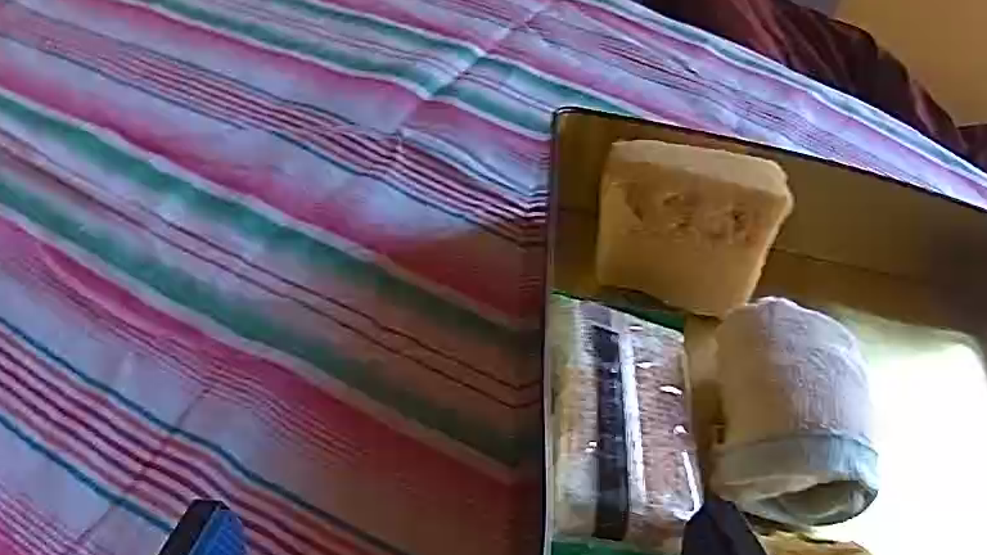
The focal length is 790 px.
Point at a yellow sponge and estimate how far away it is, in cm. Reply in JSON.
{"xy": [688, 221], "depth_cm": 28.2}
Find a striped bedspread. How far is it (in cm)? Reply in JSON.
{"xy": [81, 210], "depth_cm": 29.2}
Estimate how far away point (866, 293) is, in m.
0.332
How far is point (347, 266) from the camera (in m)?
0.295
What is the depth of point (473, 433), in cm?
25.1
